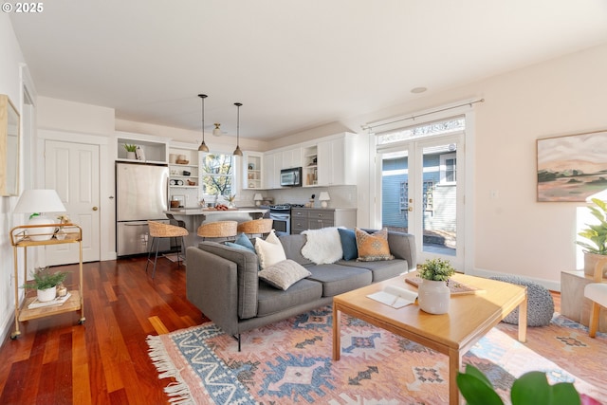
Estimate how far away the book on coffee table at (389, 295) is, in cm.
203.2
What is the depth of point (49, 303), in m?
2.512
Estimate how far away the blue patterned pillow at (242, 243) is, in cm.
275.4
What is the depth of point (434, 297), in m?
1.761
